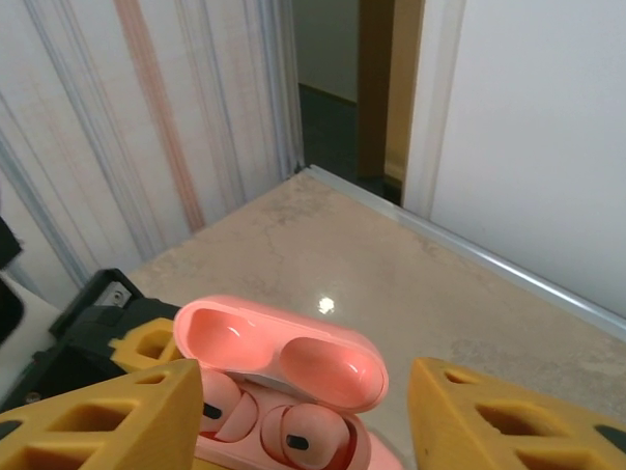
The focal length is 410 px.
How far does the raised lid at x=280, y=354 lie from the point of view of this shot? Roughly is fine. approx. 112 mm
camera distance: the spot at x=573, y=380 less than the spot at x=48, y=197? yes
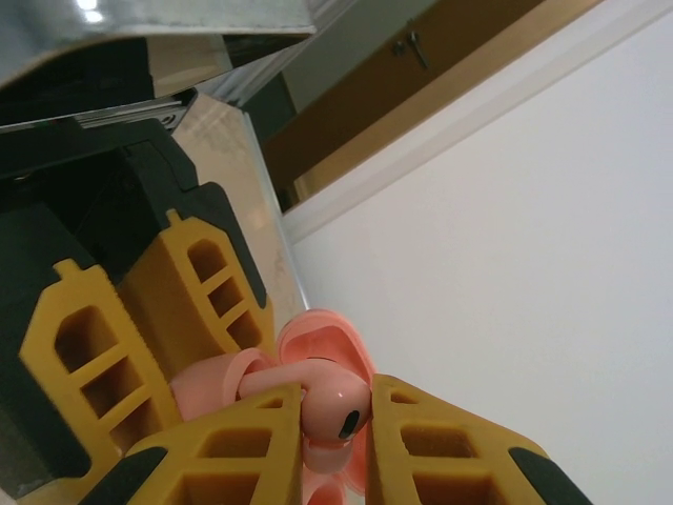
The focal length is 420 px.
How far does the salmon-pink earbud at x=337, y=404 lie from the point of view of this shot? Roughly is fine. approx. 83 mm
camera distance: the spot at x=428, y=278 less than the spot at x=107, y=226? no
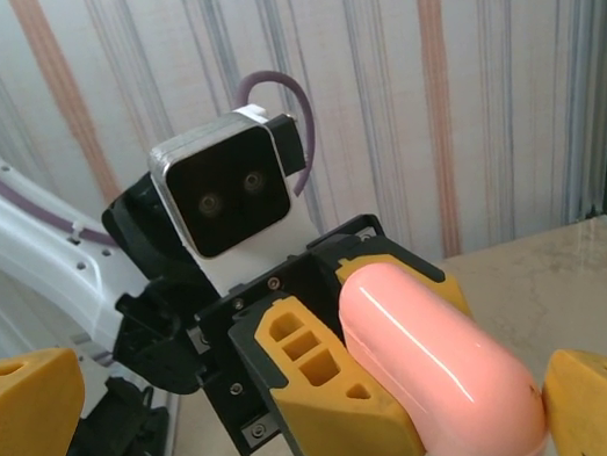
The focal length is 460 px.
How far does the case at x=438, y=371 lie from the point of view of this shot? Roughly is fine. approx. 104 mm
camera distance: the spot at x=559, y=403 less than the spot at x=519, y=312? yes
